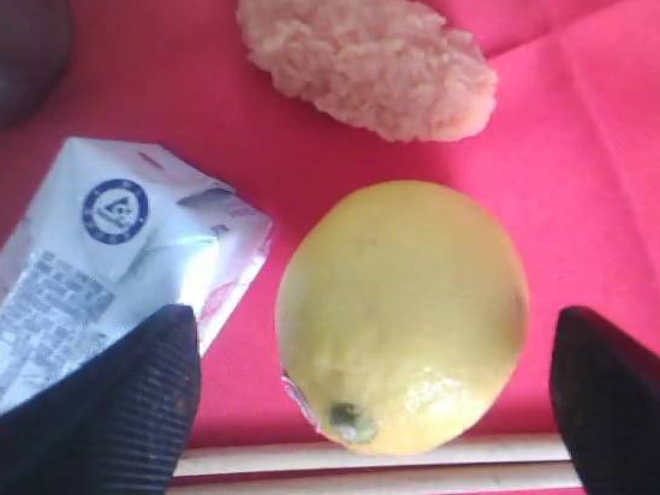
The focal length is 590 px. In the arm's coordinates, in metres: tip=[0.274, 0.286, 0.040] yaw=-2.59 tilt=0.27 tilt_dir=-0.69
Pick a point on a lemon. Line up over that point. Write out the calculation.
Lemon: at (399, 315)
Going straight down, the gripper lands at: (381, 349)
Offset right in the image ≈ 0.004 m
Offset up in the image ≈ 0.010 m
Image right, in the arm's axes = (cos(yaw), sin(yaw)) = (cos(-2.59), sin(-2.59)) = (-0.852, -0.524)
Image up, in the arm's axes = (-sin(yaw), cos(yaw)) = (0.524, -0.852)
Move = offset right * image right + offset up * image up = 0.004 * (-0.852, -0.524) + 0.010 * (0.524, -0.852) = (0.002, -0.011) m
Goal = tip + move = (0.274, 0.286) + (0.002, -0.011) = (0.276, 0.275) m
Length of the move = sqrt(0.002^2 + (-0.011)^2) = 0.011 m
Lined up before the move (within 0.02 m)? 0.011 < 0.02, so yes
